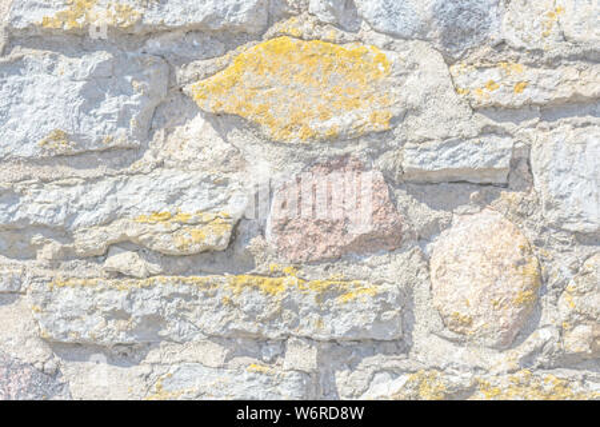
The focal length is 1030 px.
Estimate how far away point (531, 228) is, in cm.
138.6
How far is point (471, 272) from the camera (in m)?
1.384
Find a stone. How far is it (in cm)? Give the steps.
Location: (214, 310)
Edges: (35, 310), (400, 307)
Apparent size = sqrt((400 - 35)^2 + (310 - 307)^2) = 365 px
Real size ≈ 50.2 cm
Distance from the camera = focal length * real size / apparent size = 1030 * 50.2 / 365 = 141.7 cm
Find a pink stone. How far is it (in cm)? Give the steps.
Location: (334, 214)
Edges: (268, 222), (394, 206)
Apparent size = sqrt((394 - 268)^2 + (222 - 206)^2) = 127 px
Real size ≈ 17.2 cm
Distance from the camera = focal length * real size / apparent size = 1030 * 17.2 / 127 = 139.5 cm
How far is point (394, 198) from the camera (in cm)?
140.7
